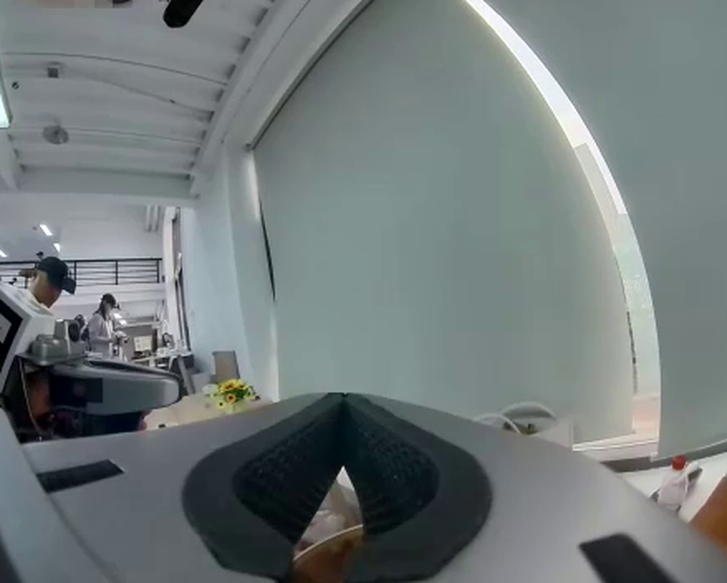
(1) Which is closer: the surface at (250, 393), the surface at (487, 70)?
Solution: The surface at (487, 70) is nearer the lens.
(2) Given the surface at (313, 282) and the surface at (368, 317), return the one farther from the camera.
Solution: The surface at (313, 282) is further away.
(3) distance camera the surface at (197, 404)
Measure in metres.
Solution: I'd say 1.20 meters.
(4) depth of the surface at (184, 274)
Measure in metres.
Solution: Looks like 3.21 meters.
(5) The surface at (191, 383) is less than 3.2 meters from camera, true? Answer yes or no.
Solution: Yes.
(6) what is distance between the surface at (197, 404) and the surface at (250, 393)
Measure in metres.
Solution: My estimate is 0.50 meters.
